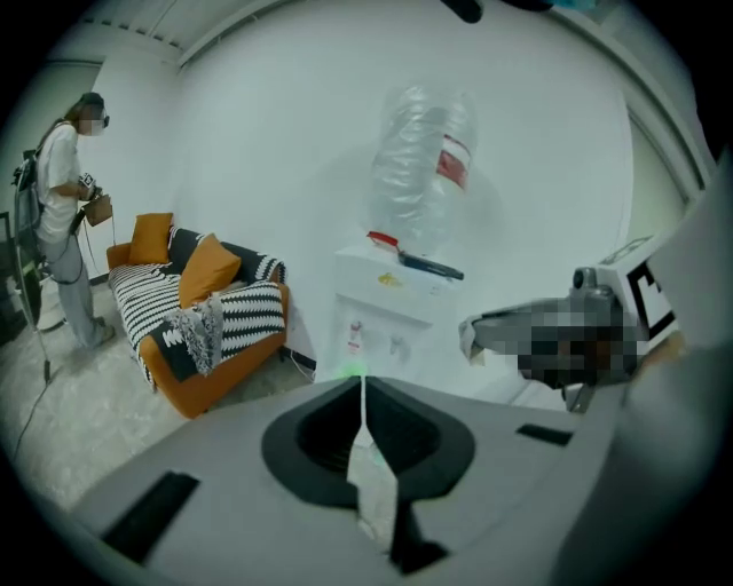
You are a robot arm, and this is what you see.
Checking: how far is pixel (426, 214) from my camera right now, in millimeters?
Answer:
355mm
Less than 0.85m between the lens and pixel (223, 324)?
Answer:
yes
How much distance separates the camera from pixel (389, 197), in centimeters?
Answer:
36.0cm
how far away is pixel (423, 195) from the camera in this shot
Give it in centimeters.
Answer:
33.6cm
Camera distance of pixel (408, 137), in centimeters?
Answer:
29.8cm
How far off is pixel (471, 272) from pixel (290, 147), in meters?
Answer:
0.949m
